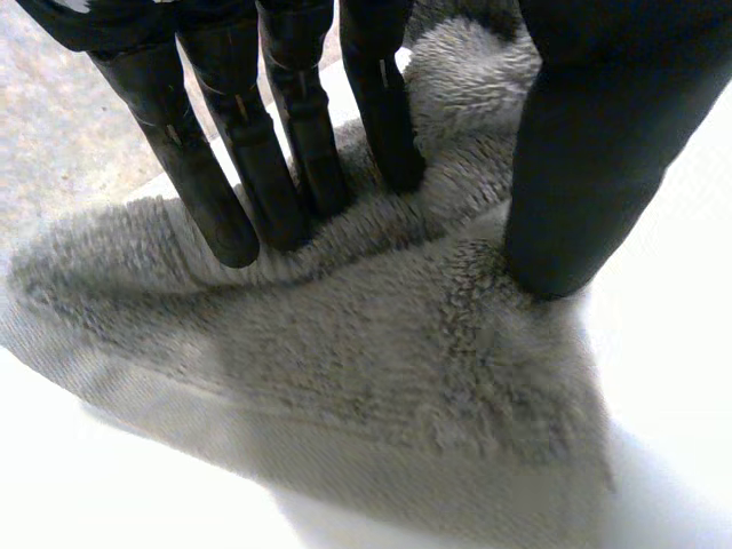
- Could you estimate how far the spot at 86,78 is from the camera in centimetres? Just the number.
= 47.0
- Not the pixel distance, the real one: how far is the spot at 36,199 from the spot at 86,78 in centimetres? Just the number.
= 13.9
- What's the depth of the spot at 28,106 in this frame in centimetres? Just the number.
= 44.9
- Please estimate how far the spot at 26,133 lies from the spot at 74,133. In centimetres, please. Just the number.
= 4.2
- How far is the spot at 95,162 from where the picture was taken in centimetres? Just the number.
= 49.3
- What's the camera depth reading for the spot at 74,133 in centimetres? Just the number.
= 47.5
